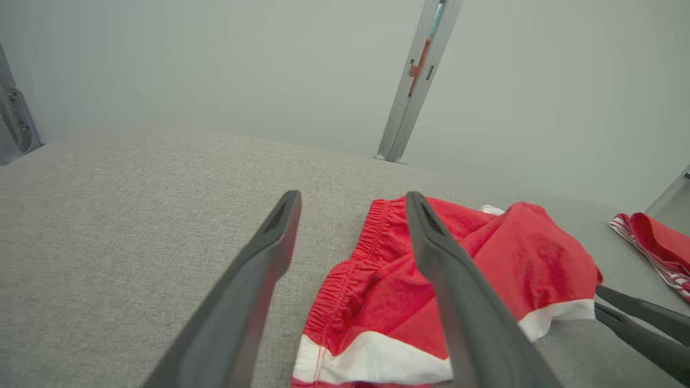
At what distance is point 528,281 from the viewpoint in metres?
0.213

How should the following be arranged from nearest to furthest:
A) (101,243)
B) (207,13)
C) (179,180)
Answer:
(101,243), (179,180), (207,13)

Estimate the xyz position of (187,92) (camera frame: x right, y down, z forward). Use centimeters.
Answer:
(-40.1, -23.4, 65.8)

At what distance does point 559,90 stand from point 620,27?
18.4 centimetres

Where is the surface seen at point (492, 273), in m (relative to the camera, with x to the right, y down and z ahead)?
(0.117, 0.071, 0.203)

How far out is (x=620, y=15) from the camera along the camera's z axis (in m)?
0.572

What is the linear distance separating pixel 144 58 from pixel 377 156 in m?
0.637

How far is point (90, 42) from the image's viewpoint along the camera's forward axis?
58.9cm

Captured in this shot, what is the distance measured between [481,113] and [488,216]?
1.721ft

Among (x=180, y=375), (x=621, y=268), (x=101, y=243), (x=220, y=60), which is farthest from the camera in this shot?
(x=220, y=60)

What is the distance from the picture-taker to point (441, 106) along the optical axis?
2.260 ft

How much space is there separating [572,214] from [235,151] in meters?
0.550

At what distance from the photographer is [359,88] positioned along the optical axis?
659 mm

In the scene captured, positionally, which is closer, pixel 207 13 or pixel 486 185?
pixel 486 185

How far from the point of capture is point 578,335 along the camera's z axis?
0.730ft

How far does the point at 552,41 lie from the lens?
60.4cm

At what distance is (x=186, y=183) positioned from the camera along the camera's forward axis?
277 mm

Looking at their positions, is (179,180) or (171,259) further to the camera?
(179,180)

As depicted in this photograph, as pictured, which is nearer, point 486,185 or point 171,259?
point 171,259

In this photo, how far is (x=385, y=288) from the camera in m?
0.180

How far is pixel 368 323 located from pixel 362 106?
23.44 inches

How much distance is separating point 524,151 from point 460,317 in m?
0.872

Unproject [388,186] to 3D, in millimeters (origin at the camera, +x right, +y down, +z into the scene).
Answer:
(60, 3, 362)
